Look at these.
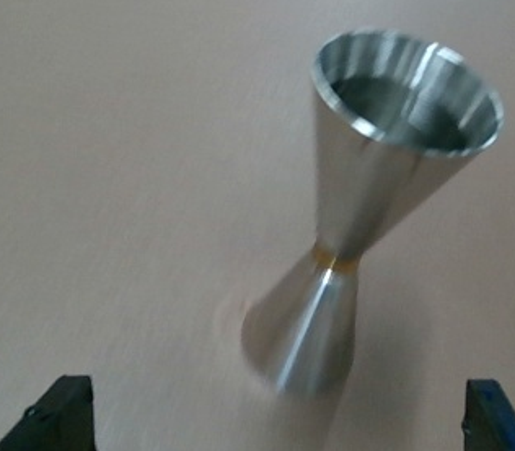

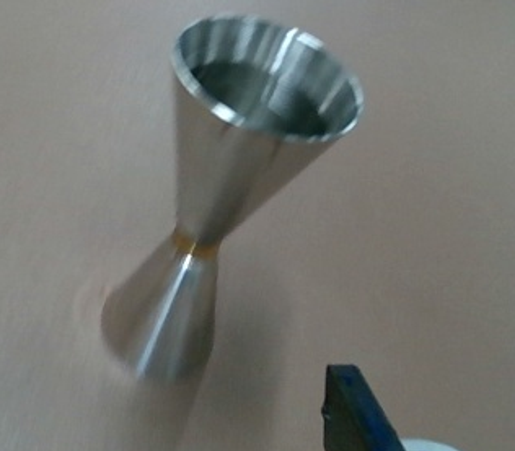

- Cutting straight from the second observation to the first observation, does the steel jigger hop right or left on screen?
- Right
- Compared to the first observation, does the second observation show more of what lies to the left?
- No
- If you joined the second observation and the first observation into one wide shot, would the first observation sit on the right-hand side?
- No
